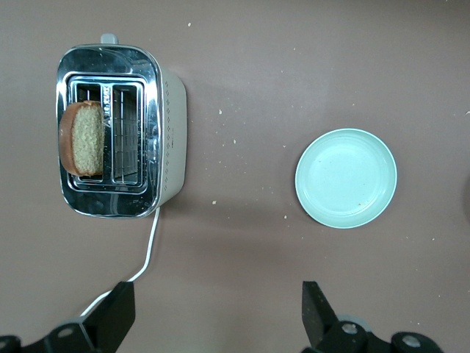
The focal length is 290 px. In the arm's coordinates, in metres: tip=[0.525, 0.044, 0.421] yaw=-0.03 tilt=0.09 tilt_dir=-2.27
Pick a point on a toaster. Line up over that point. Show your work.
Toaster: pixel (171, 125)
Where the gripper would land: (244, 176)
Offset right in the picture ≈ -0.108 m
Offset up in the picture ≈ 0.102 m
Picture right, in the arm's axes = (cos(yaw), sin(yaw)) = (cos(-0.03), sin(-0.03)) = (1.000, -0.030)
Picture up, in the arm's axes = (-sin(yaw), cos(yaw)) = (0.030, 1.000)
Move = offset right × picture right + offset up × picture up = -0.108 × (1.000, -0.030) + 0.102 × (0.030, 1.000) = (-0.105, 0.105) m
New position = tip + move = (0.525, 0.044) + (-0.105, 0.105) = (0.420, 0.149) m
Distance to move = √((-0.105)² + 0.105²) = 0.148 m
Lined up to begin with (within 0.02 m)? 0.148 ≥ 0.02, so no
